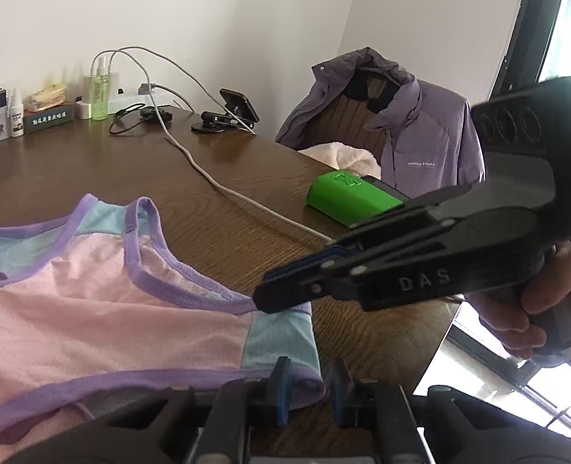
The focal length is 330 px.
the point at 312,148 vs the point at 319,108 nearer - The point at 312,148
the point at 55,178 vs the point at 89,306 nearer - The point at 89,306
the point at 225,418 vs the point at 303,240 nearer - The point at 225,418
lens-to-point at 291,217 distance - 325 mm
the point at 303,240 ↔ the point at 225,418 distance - 225 mm
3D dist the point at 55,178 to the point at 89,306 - 250 mm
